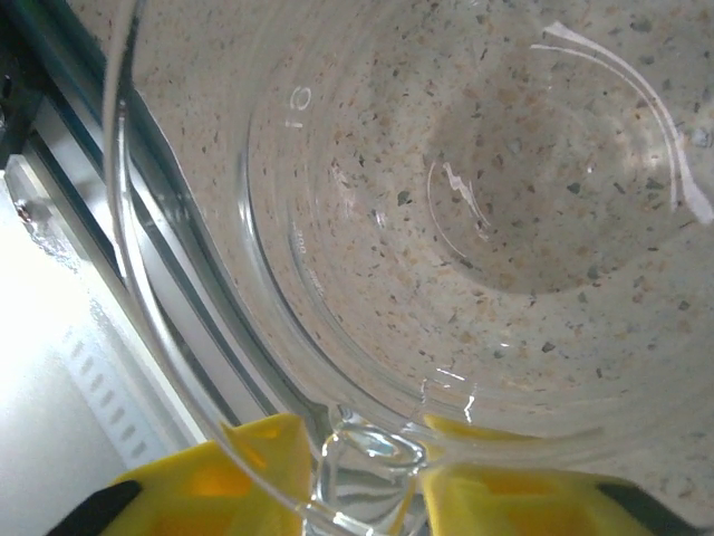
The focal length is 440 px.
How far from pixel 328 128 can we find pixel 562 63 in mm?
72

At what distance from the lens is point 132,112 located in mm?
189

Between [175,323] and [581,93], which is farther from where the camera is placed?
[175,323]

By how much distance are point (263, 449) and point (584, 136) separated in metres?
0.106

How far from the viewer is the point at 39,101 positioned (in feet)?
0.714

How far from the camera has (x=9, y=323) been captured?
0.890ft

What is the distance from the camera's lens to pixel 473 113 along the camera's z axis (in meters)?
0.124

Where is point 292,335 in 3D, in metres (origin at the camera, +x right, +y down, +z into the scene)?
(-0.025, 0.024, 0.168)

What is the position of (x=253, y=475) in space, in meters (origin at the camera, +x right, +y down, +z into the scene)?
(-0.016, 0.031, 0.067)

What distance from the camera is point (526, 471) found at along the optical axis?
0.232 ft

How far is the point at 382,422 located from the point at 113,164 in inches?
6.54

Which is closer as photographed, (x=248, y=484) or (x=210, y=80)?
(x=248, y=484)

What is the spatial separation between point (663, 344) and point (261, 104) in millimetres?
146

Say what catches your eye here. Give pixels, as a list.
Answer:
- clear glass carafe (446, 222)

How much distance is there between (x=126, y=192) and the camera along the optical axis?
199 millimetres

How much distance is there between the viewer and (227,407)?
193 mm

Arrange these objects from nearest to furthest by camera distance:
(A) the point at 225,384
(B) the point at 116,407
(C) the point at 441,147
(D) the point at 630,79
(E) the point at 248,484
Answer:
(E) the point at 248,484, (D) the point at 630,79, (C) the point at 441,147, (A) the point at 225,384, (B) the point at 116,407

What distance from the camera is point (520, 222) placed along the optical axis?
0.404 feet
